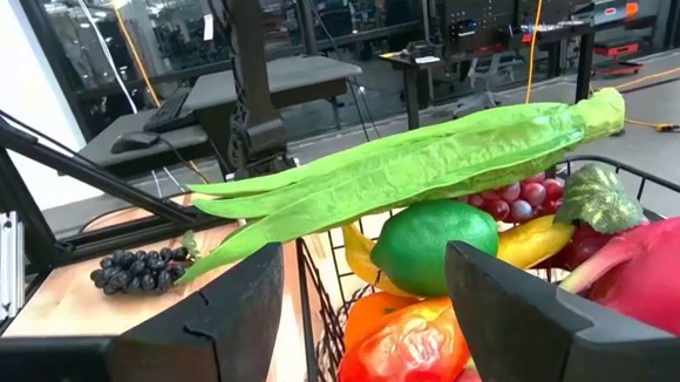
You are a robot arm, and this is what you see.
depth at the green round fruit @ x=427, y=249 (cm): 23.9
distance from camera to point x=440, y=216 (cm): 24.5
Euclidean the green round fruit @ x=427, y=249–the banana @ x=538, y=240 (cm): 9.5
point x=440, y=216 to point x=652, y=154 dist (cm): 272.7
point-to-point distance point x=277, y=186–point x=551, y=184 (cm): 21.1
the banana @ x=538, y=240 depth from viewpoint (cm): 27.4
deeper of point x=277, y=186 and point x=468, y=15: point x=468, y=15
